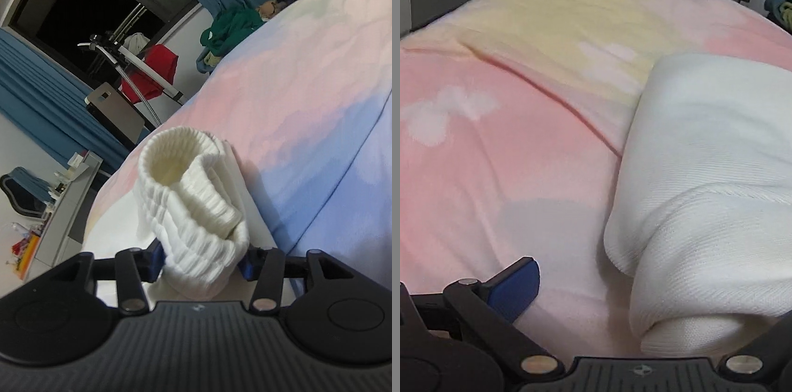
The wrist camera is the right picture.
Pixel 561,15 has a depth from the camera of 15in.
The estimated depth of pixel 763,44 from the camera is 18in.
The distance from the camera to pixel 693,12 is 18in.
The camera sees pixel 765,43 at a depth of 18in.
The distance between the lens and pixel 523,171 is 8in.
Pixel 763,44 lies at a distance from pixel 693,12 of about 5in.
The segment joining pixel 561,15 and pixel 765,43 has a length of 13in.
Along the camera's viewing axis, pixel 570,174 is 8in out.
